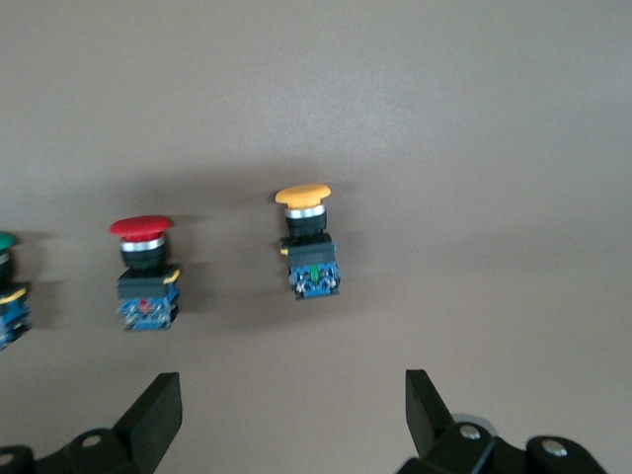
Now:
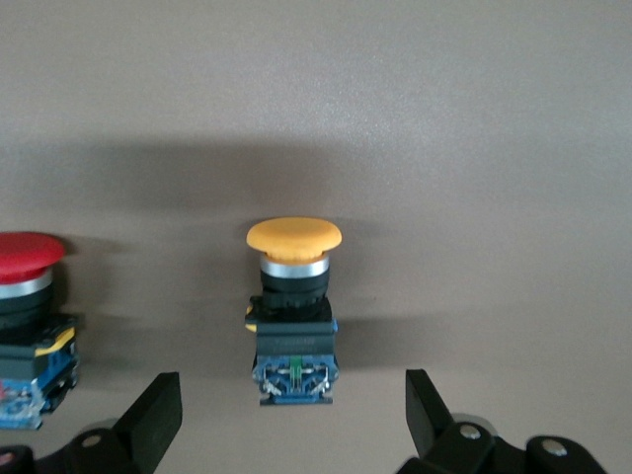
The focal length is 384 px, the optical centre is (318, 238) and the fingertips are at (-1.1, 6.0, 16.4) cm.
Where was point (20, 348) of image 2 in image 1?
[155, 278]
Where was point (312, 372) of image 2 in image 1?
[324, 275]
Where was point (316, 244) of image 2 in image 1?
[316, 195]
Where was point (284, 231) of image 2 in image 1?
[296, 191]
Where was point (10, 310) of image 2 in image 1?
[144, 258]
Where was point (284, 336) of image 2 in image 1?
[305, 254]
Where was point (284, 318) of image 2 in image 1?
[303, 242]
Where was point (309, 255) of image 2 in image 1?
[313, 202]
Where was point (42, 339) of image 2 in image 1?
[165, 274]
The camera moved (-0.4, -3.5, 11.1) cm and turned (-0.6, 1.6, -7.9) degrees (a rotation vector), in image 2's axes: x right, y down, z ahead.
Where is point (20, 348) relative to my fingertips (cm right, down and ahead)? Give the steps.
Same point in image 1: (155, 278)
Lens distortion: small
Corrected for the turn = (155, 278) rotated by (0.6, -1.6, 7.9) degrees = (139, 251)
Disparity in x = 139 − 20 = 119 px
Pixels from centre = 139 − 318 = -179 px
Depth = (focal length × move right − pixels from centre × move ahead) ÷ disparity = (384 × (-0.4) − (-179) × 11.1) ÷ 119 = (-153.6 − (-1986.9)) ÷ 119 = 1833.3 ÷ 119 = 15.4 cm
Right of the camera ≈ -12.1 cm
Down from the camera ≈ 4.5 cm
From the fingertips = (right, down, depth) − fingertips = (-12.1, 4.5, 15.4) − (-1.1, 6.0, 16.4) = (-11.0, -1.5, -1.0) cm
Between the fingers? no
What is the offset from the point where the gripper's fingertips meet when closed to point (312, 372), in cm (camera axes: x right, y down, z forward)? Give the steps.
Same point in image 1: (324, 275)
Lens distortion: small
Corrected for the turn = (324, 275) rotated by (0.6, -1.6, 7.9) degrees = (308, 271)
Disparity in y = 271 − 372 = -101 px
Pixels from centre = 271 − 238 = 33 px
Depth = (focal length × move down − pixels from centre × move ahead) ÷ disparity = (384 × (-3.5) − 33 × 11.1) ÷ (-101) = (-1344 − 366.3) ÷ (-101) = -1710.3 ÷ (-101) = 16.9 cm
Right of the camera = (x − centre x) × depth ÷ focal length = (312 − 318) × 16.9 ÷ 384 = -0.3 cm
Down from the camera = (y − centre y) × depth ÷ focal length = (372 − 238) × 16.9 ÷ 384 = 5.9 cm
From the fingertips = (right, down, depth) − fingertips = (-0.3, 5.9, 16.9) − (-1.1, 6.0, 16.4) = (0.8, -0.1, 0.5) cm
Between the fingers? maybe
